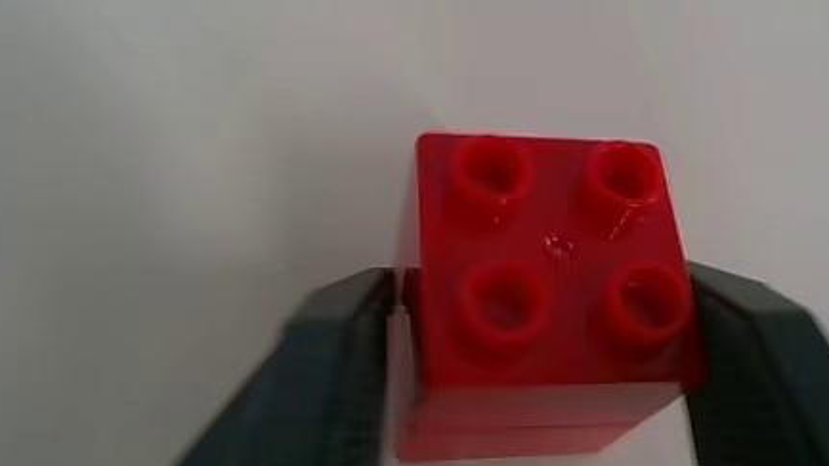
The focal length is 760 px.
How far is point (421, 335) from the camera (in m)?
0.085
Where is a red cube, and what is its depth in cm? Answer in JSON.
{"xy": [547, 291], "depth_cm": 8.3}
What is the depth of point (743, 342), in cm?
7.6
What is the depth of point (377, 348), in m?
0.087
